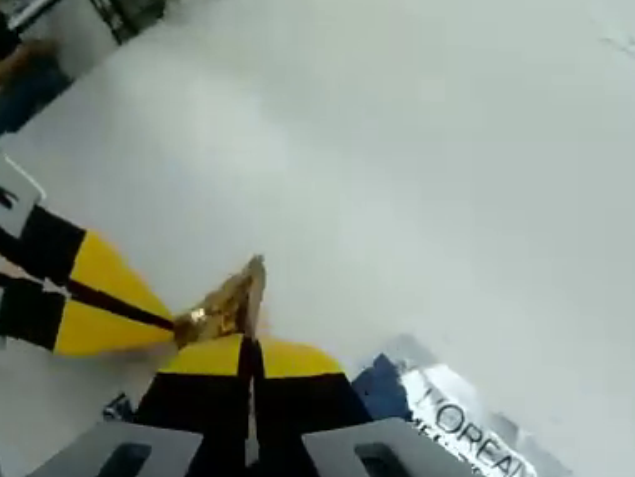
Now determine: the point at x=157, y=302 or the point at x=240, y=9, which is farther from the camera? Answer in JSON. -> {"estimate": "point at x=240, y=9"}
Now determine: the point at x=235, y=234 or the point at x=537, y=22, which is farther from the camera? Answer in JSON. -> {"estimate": "point at x=537, y=22"}
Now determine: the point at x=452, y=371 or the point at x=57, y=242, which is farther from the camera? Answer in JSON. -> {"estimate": "point at x=452, y=371"}
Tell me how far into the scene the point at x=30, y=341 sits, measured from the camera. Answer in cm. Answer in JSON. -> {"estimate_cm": 9.1}
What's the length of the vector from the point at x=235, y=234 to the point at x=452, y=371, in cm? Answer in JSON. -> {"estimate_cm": 12.8}
